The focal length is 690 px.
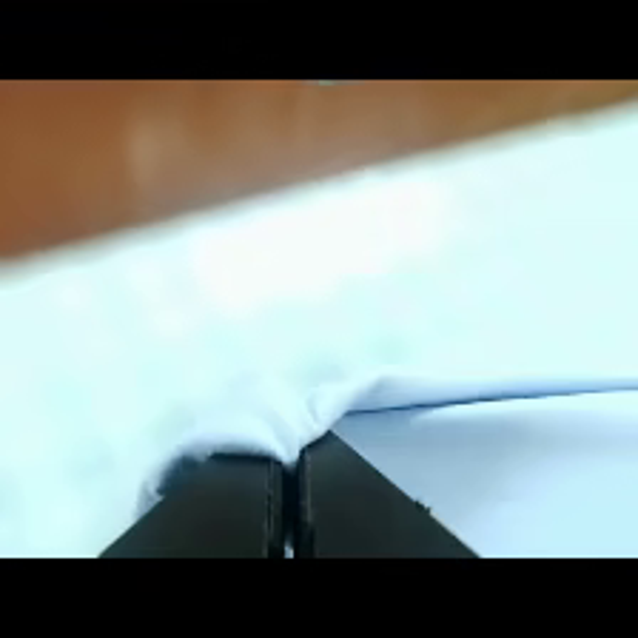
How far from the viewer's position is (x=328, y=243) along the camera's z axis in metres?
0.772

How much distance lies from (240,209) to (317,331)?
0.181m

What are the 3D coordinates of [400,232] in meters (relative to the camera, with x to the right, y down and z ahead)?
(0.119, -0.114, 0.794)

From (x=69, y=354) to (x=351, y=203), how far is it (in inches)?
14.57

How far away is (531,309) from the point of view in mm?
743

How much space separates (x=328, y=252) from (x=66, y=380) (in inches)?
12.33

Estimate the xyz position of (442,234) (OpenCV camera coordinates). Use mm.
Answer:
(170, -111, 799)

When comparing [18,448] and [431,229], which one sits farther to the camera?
[431,229]

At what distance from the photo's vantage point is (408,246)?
2.571ft

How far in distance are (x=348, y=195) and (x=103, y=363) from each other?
35.8 centimetres

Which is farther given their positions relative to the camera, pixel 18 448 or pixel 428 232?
pixel 428 232

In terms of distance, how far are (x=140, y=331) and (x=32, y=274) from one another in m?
0.127

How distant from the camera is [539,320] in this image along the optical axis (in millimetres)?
733

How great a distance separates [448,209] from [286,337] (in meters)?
0.281

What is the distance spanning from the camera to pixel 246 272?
0.730 m

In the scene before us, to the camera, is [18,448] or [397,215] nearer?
[18,448]

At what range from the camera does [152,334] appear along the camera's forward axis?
0.665 meters

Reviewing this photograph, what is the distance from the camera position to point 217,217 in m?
0.766

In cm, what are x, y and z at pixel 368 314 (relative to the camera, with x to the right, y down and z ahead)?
(7.5, -1.6, 72.2)

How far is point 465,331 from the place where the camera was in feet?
2.360

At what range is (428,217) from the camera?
813 millimetres
